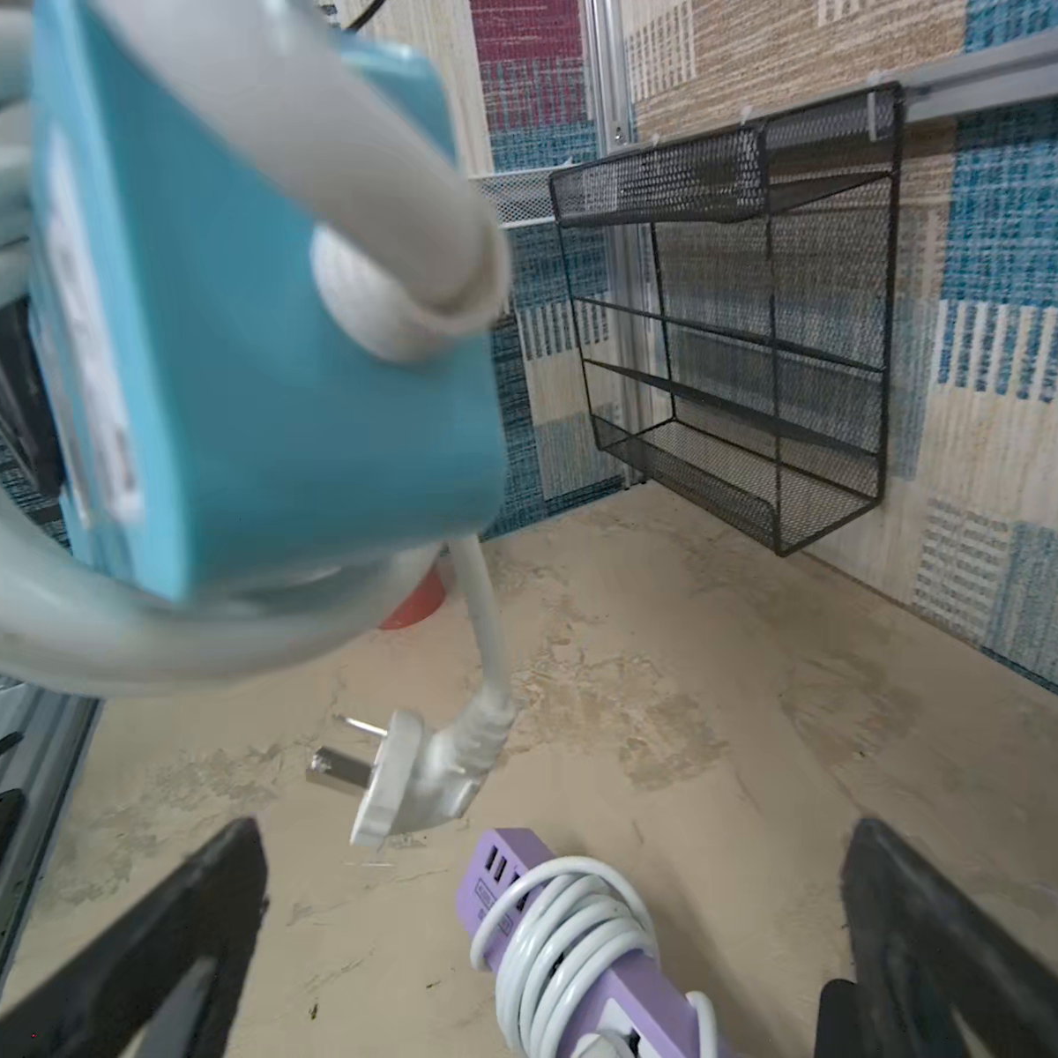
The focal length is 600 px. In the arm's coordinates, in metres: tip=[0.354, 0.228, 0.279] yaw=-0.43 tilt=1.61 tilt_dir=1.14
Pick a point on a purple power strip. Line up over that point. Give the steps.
Purple power strip: pixel (634, 1001)
Where the gripper would land: (561, 863)
Gap right in the picture ≈ 0.004 m
Gap up in the picture ≈ 0.087 m (as if seen from straight overhead; perspective puts the point's pixel below the landing spot)
Picture right, in the arm's axes = (cos(yaw), sin(yaw)) = (cos(-0.43), sin(-0.43)) = (0.909, -0.417)
Picture up, in the arm's axes = (-sin(yaw), cos(yaw)) = (0.417, 0.909)
Move = gap right × picture right + gap up × picture up = 0.004 × (0.909, -0.417) + 0.087 × (0.417, 0.909) = (0.040, 0.077) m
Goal = tip + move = (0.354, 0.228) + (0.040, 0.077) = (0.394, 0.305) m
Length of the move = √(0.040² + 0.077²) = 0.087 m
Lined up before moving (within 0.02 m)? 0.087 ≥ 0.02, so no
